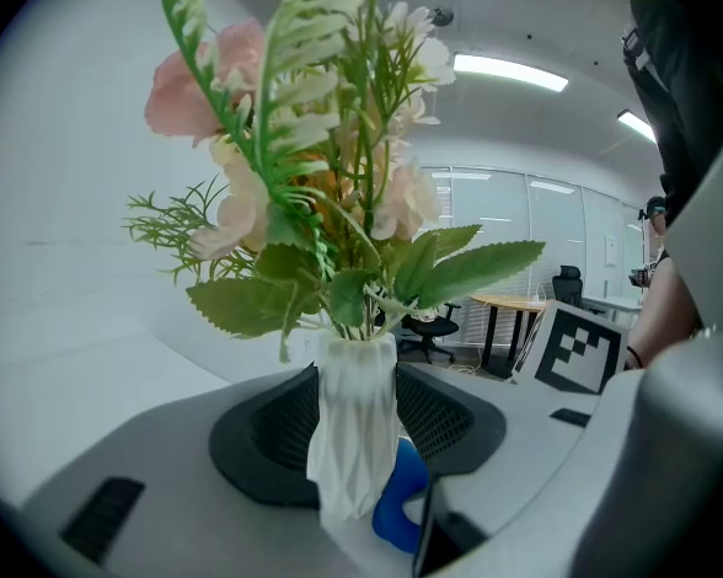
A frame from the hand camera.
Input: Which is closest to the camera between point 383,418 and point 391,198?
Output: point 391,198
Input: Is the white ribbed vase at 354,434 nearer to the camera than point 292,396, or the other way round?
Output: point 292,396
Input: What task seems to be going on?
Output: Handling a vase of flowers
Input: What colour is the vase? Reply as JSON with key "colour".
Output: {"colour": "white"}
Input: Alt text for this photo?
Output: A floral arrangement stands on a table in an office, seen through a wide-angle camera.
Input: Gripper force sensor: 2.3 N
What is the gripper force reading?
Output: 2.3 N
